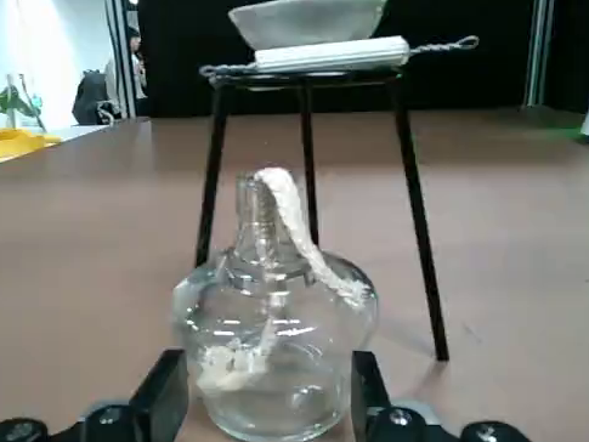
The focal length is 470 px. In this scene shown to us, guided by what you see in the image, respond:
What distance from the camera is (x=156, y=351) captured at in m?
0.227

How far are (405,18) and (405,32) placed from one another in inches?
1.34

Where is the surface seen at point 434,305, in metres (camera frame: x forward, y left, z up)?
(0.205, -0.061, -0.037)

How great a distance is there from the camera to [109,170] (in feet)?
2.120

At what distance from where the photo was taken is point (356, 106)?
133.5 cm

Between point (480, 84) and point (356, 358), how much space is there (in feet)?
4.427

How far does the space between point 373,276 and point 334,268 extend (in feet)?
0.470

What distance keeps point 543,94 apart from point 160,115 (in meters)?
1.087

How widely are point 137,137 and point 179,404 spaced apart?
0.908m

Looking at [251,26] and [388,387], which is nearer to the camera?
[251,26]

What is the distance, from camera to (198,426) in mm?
178

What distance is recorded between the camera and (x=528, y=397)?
187 millimetres

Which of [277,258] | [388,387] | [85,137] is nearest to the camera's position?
[277,258]

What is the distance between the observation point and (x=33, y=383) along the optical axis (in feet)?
0.676

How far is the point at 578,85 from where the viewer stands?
3.770 feet

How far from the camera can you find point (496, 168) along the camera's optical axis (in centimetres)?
58.6

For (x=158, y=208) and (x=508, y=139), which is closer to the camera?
(x=158, y=208)

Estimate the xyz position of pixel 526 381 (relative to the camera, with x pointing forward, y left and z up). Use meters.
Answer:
(0.196, -0.097, -0.067)

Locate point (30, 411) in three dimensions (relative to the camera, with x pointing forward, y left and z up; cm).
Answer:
(18.9, 10.6, -7.7)

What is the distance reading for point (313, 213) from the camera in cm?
33.2

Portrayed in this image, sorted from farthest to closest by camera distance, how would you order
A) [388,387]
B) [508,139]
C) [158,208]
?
[508,139]
[158,208]
[388,387]

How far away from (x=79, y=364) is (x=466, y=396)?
17.1 centimetres
